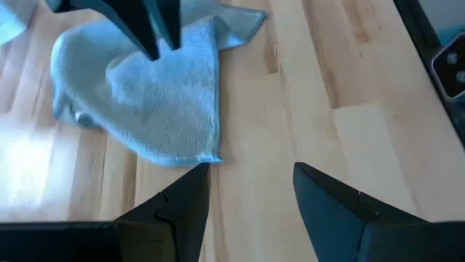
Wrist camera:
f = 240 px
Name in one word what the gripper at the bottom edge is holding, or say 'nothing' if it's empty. Nothing
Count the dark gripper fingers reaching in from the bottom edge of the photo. Two fingers
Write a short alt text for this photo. A crumpled light blue cloth lies on a wooden surface, seen from between two dark gripper fingers.
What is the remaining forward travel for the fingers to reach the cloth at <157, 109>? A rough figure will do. 185 mm
